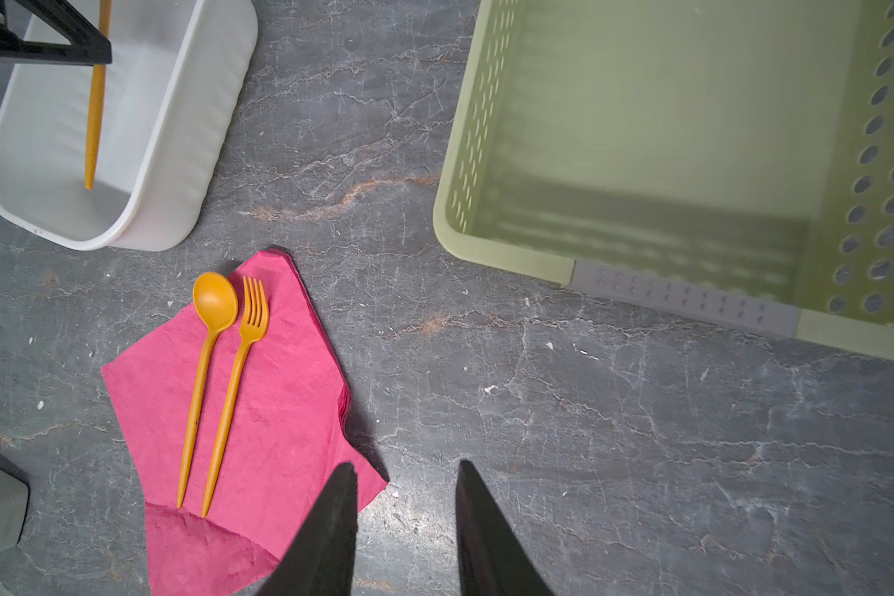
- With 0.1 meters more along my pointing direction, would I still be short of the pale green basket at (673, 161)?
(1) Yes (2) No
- (1)
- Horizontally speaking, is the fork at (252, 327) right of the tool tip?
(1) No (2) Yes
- (1)
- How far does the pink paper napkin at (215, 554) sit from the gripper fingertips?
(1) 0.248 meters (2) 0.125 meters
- (1)
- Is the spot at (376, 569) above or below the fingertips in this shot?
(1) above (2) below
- (2)
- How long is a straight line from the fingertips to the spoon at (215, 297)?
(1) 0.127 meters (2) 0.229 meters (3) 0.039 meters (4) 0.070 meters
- (2)
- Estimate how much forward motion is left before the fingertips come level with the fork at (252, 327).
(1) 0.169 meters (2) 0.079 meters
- (1)
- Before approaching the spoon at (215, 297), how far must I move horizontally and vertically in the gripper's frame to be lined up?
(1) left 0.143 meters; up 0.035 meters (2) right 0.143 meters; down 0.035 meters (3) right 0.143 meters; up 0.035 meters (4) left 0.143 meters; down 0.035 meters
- (4)
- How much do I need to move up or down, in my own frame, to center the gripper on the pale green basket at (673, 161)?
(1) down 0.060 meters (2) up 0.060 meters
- (2)
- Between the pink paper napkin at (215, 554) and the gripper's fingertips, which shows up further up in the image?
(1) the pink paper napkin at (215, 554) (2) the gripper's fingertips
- (2)
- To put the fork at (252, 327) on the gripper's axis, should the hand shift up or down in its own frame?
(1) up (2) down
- (2)
